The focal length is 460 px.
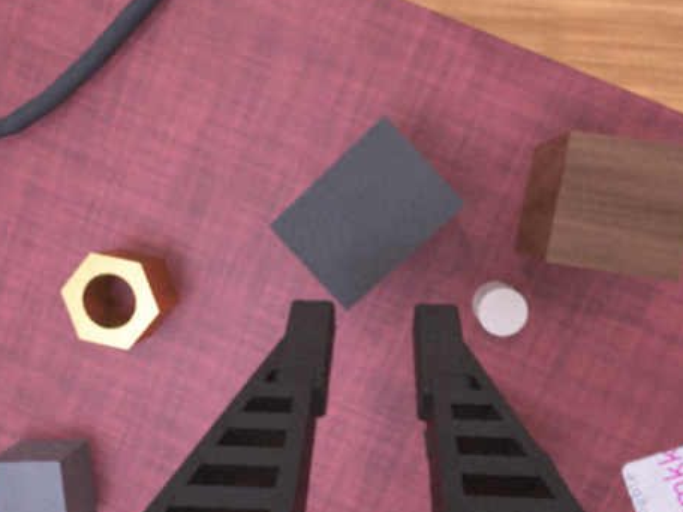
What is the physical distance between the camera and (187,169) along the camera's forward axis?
0.180 metres

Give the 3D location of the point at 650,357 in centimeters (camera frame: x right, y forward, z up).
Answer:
(11.4, 16.5, -3.7)

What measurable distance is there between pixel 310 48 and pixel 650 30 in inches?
4.71

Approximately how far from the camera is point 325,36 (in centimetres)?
16.7

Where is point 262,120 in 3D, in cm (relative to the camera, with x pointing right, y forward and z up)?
(-2.9, 17.4, 5.1)

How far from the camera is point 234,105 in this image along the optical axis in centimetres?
17.5

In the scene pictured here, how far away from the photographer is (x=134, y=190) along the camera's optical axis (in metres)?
0.184

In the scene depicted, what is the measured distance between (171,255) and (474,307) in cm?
11.8

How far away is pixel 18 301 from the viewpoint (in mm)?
196

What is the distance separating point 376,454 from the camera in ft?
0.603

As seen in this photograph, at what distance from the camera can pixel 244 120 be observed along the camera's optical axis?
6.89 inches

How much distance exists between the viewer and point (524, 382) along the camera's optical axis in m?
0.173
